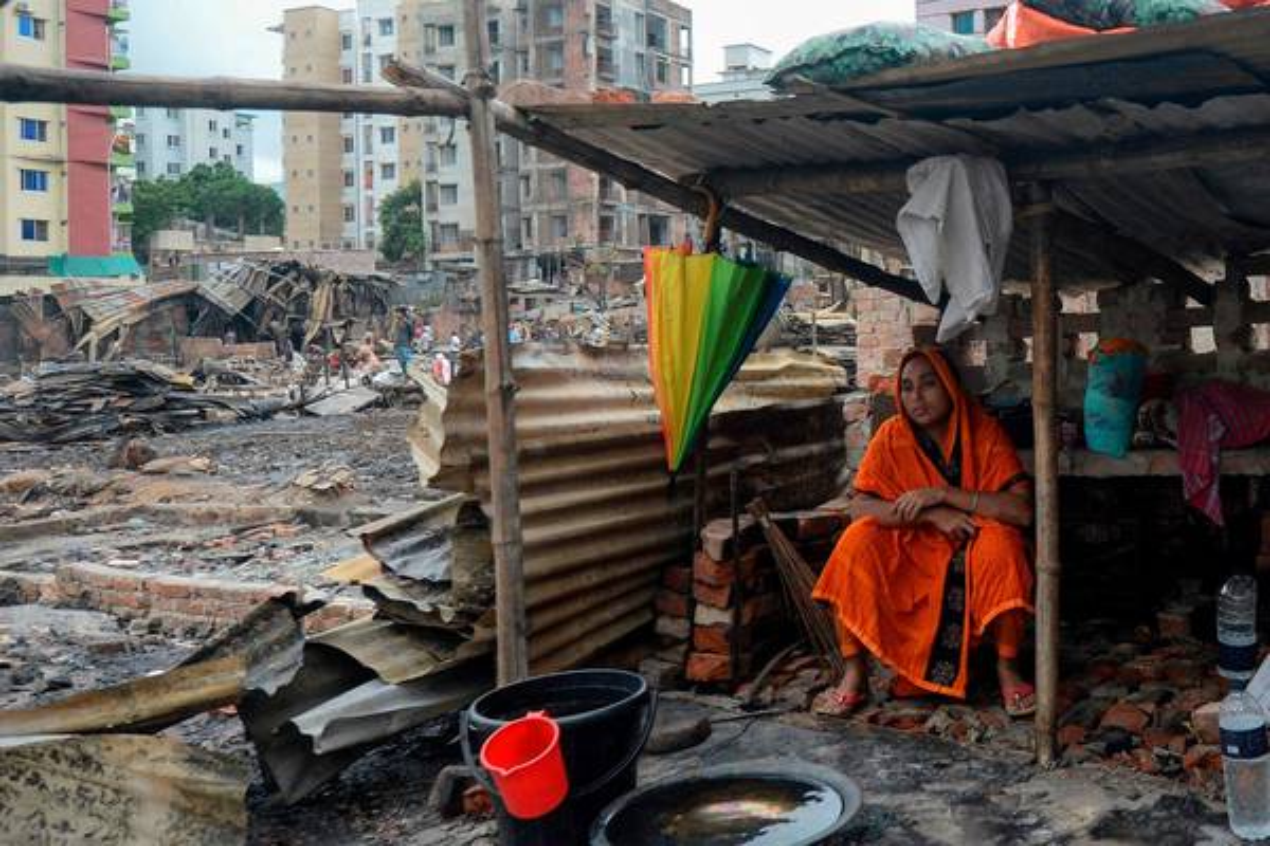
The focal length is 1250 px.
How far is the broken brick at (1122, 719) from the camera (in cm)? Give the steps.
Opposite edges: (1104, 712), (1149, 720)
Real span: about 15.7 cm
Span in pixels = sqrt((1149 - 1104)^2 + (720 - 712)^2) = 46 px
Distance = focal length * real span / span in pixels = 1250 * 15.7 / 46 = 426.6 cm
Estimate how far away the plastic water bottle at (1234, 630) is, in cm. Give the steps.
Opposite edges: (1234, 573), (1238, 686)
Real span: about 36.6 cm
Span in pixels = sqrt((1238 - 1234)^2 + (686 - 573)^2) = 113 px
Distance = focal length * real span / span in pixels = 1250 * 36.6 / 113 = 404.9 cm
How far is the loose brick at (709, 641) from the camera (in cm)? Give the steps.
Opposite edges: (691, 639), (731, 639)
Real span: about 16.4 cm
Span in pixels = 731 - 691 = 40 px
Distance = focal length * real span / span in pixels = 1250 * 16.4 / 40 = 512.5 cm
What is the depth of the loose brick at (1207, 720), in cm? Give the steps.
Opposite edges: (1209, 701), (1209, 743)
Real span: about 12.7 cm
Span in pixels = 743 - 701 = 42 px
Distance = focal length * real span / span in pixels = 1250 * 12.7 / 42 = 378.0 cm
